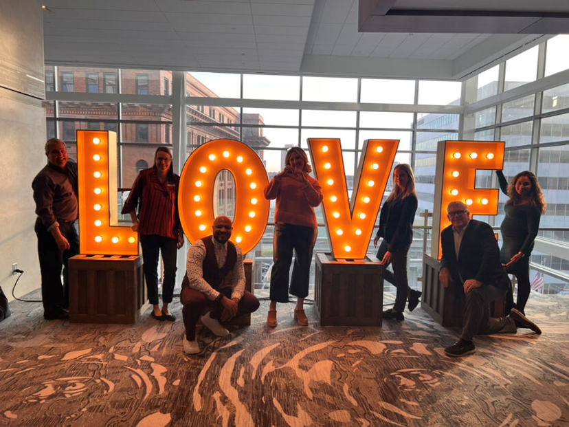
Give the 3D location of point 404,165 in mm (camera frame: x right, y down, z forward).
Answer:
(1197, -480, 3896)

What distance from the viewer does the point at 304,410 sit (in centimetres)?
240

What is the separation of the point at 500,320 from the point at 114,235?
12.4ft

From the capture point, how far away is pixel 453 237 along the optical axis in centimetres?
350

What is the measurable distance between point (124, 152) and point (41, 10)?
4971 mm

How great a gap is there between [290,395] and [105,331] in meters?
1.91

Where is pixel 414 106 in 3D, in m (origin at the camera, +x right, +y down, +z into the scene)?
(3.11, -2.56, 9.38)

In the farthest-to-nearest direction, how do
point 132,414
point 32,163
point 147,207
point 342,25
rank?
1. point 342,25
2. point 32,163
3. point 147,207
4. point 132,414

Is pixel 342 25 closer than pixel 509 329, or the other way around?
pixel 509 329

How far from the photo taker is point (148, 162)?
945 centimetres

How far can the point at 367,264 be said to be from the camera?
374 cm

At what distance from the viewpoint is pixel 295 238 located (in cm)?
366

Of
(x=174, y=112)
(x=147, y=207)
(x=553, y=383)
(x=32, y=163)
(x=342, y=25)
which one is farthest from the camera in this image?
(x=174, y=112)

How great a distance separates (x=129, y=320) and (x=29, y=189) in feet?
7.56

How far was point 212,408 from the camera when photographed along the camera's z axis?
7.84 feet

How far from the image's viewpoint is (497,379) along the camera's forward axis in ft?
9.25

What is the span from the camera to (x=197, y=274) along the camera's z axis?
3121 mm

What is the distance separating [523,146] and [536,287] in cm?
281

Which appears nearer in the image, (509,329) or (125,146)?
(509,329)

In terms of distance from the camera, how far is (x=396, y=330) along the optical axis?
12.1 ft

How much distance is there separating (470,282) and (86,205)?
140 inches

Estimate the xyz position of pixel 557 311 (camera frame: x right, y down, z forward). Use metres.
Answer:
(3.04, 1.09, 4.35)

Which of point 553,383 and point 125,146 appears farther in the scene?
point 125,146
